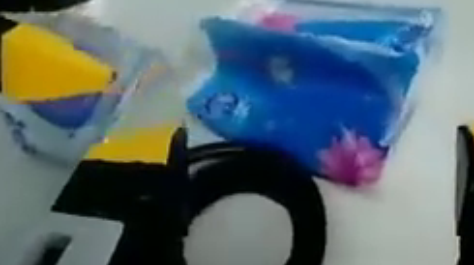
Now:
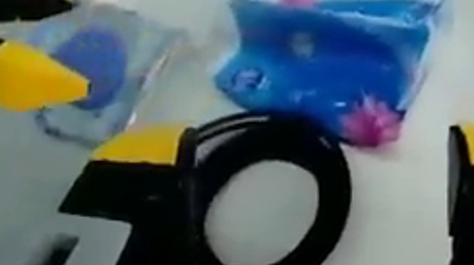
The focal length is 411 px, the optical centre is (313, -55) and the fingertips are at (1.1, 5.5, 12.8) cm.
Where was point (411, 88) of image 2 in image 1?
[396, 121]
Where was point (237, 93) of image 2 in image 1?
[212, 120]
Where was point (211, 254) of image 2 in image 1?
out of view
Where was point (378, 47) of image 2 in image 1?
[361, 75]
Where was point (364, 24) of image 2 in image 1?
[345, 50]
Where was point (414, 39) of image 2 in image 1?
[402, 68]
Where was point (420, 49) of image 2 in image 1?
[408, 79]
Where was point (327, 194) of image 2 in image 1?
[302, 233]
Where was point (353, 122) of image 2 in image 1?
[331, 158]
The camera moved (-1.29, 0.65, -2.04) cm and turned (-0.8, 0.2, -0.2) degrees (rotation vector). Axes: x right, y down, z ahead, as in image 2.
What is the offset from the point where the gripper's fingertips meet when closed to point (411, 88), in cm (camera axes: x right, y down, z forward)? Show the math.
In image 1: (396, 121)
Lens distortion: too large to triangulate
Depth by eye ≈ 19.8 cm
Right of the camera ≈ 5.0 cm
Down from the camera ≈ 7.4 cm
From the fingertips = (right, down, depth) − fingertips = (5.0, 7.4, 19.8) − (1.1, 5.5, 12.8) = (3.9, 1.9, 7.0) cm
If I closed now, would that point be between the fingertips? no
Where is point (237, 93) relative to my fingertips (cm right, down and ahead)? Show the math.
In image 1: (212, 120)
Lens distortion: too large to triangulate
Depth by eye ≈ 24.2 cm
Right of the camera ≈ -4.8 cm
Down from the camera ≈ 9.3 cm
From the fingertips = (right, down, depth) − fingertips = (-4.8, 9.3, 24.2) − (1.1, 5.5, 12.8) = (-5.9, 3.8, 11.4) cm
If I closed now, would that point be between the fingertips? no
